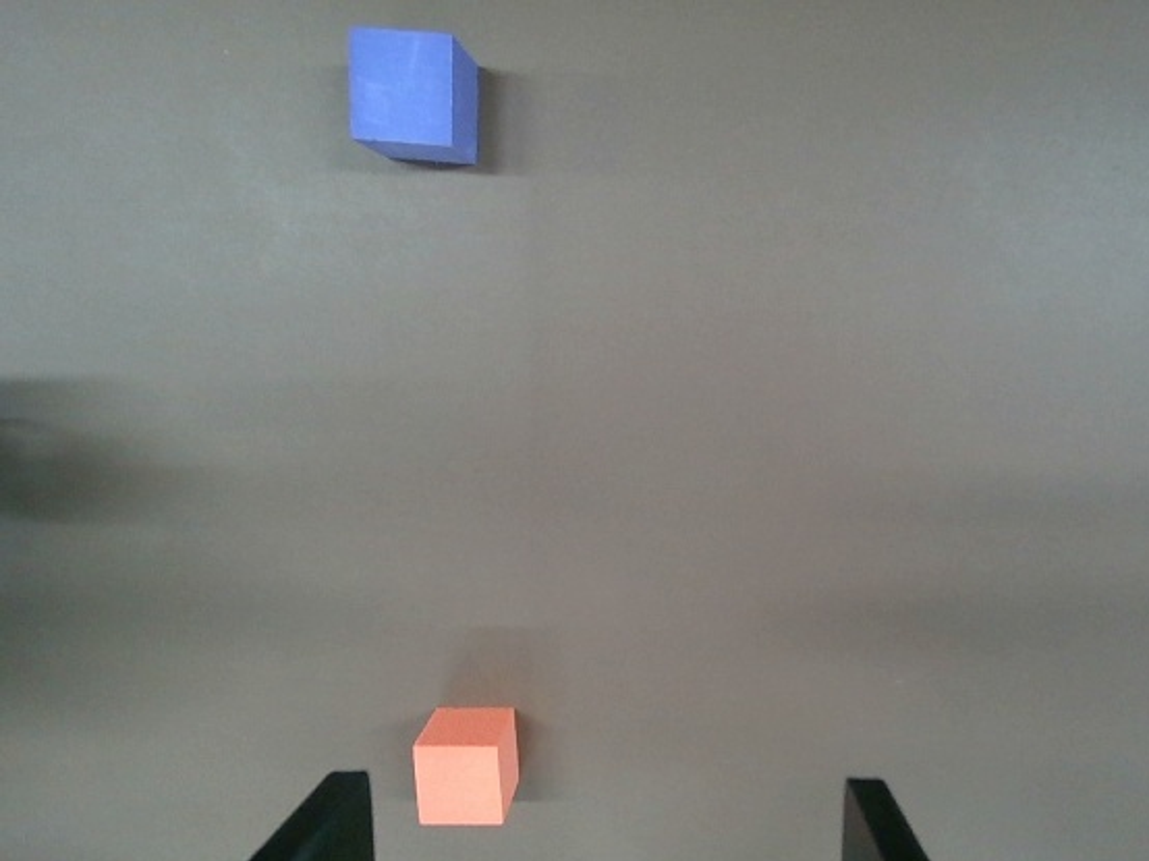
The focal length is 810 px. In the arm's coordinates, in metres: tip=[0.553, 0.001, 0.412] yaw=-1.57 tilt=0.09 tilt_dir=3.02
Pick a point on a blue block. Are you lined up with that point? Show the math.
Blue block: pixel (411, 77)
Where the gripper would land: (654, 463)
Gap right in the image ≈ -0.136 m
Gap up in the image ≈ 0.237 m
Image right, in the arm's axes = (cos(yaw), sin(yaw)) = (cos(-1.57), sin(-1.57)) = (0.001, -1.000)
Image up, in the arm's axes = (-sin(yaw), cos(yaw)) = (1.000, 0.001)
Move = gap right × image right + gap up × image up = -0.136 × (0.001, -1.000) + 0.237 × (1.000, 0.001) = (0.237, 0.136) m
Goal = tip + move = (0.553, 0.001) + (0.237, 0.136) = (0.790, 0.137) m
Length of the move = √(0.237² + 0.136²) = 0.273 m
Lined up (within 0.02 m)? 0.273 ≥ 0.02, so no
